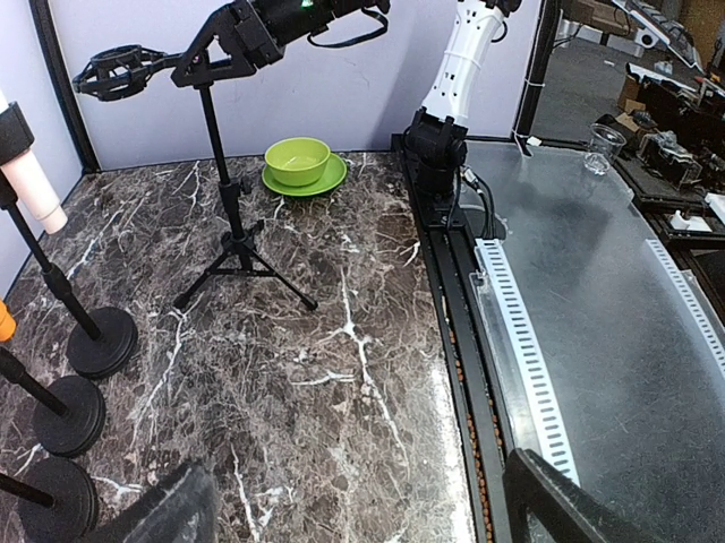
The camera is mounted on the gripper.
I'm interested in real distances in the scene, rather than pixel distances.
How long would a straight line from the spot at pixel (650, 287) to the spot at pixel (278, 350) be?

The distance from the spot at pixel (650, 287) to the spot at pixel (278, 350) is 59.3 centimeters.

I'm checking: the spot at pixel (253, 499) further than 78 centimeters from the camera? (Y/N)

N

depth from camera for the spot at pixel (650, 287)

The z-distance from the camera to the spot at pixel (650, 287) is 51.7 centimeters.

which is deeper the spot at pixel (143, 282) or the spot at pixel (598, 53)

Between the spot at pixel (598, 53) and the spot at pixel (143, 282), the one that lies farther from the camera is the spot at pixel (598, 53).

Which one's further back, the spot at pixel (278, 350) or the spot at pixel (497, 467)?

Looking at the spot at pixel (278, 350) and the spot at pixel (497, 467), the one further back is the spot at pixel (278, 350).

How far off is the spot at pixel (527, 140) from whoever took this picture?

The distance between the lens and the spot at pixel (527, 140) is 79.1 centimeters.

